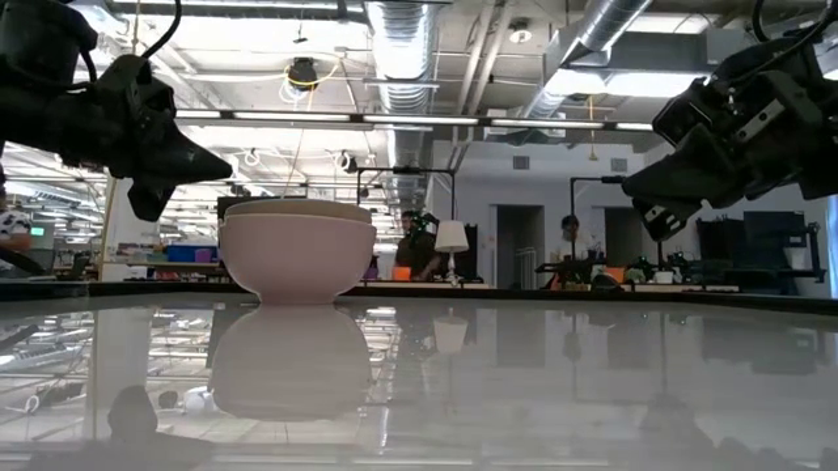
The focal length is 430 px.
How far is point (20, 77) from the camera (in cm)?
40.8
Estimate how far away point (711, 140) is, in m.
0.347
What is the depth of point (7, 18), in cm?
39.8
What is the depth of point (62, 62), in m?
0.400
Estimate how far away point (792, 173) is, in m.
0.361
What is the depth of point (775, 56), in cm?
38.7
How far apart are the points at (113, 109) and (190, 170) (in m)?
0.091
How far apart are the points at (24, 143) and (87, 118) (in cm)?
6.5
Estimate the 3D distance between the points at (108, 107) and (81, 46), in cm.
12.6
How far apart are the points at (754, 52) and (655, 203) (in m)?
0.176
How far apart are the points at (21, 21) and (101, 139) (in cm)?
13.0
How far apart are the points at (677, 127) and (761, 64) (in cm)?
8.6
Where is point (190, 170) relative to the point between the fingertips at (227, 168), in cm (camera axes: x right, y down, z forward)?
-3.1, 0.5, -1.2
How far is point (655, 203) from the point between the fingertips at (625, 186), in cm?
3.6
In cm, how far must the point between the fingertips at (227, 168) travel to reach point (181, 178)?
4.4
